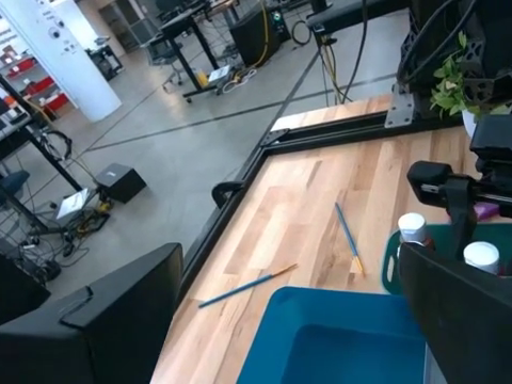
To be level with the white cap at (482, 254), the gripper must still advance 16.9 cm.
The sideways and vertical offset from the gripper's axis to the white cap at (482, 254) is 18.4 cm to the right and 9.6 cm down.
